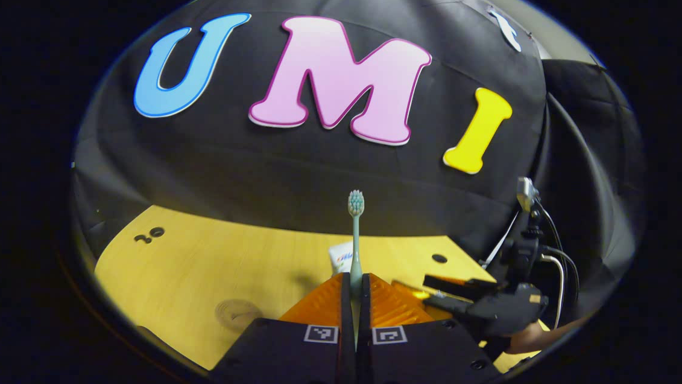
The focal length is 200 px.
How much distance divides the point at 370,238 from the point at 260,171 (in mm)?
372

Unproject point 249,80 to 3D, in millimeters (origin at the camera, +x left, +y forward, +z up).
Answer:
(191, 296, 251)

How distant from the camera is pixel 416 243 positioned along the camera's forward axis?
0.56m

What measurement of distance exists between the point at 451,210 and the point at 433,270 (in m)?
0.24

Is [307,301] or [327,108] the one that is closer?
[307,301]

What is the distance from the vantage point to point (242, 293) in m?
0.28

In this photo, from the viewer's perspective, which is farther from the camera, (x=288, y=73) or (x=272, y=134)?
(x=272, y=134)

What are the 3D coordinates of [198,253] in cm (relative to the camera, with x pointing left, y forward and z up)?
(33.8, 34.1, -16.1)

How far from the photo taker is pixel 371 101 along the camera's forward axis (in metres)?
0.37

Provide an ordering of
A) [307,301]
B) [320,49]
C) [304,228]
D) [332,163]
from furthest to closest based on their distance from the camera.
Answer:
[304,228], [332,163], [320,49], [307,301]

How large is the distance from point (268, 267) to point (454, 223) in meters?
0.59

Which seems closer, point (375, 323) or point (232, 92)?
point (375, 323)

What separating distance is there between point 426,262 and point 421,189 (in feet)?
0.78

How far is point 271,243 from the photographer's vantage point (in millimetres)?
460

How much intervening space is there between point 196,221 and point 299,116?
44.5 centimetres

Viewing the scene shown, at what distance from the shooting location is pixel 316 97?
0.35 metres

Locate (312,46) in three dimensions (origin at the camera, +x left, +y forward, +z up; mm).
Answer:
(67, 283, 332)

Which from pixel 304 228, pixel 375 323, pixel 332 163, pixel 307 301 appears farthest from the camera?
pixel 304 228

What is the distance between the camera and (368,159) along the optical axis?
0.44 metres

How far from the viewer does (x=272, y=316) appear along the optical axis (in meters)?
0.25

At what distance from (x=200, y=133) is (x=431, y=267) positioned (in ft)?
2.27

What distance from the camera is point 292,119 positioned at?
36.0cm

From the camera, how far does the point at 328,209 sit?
497mm
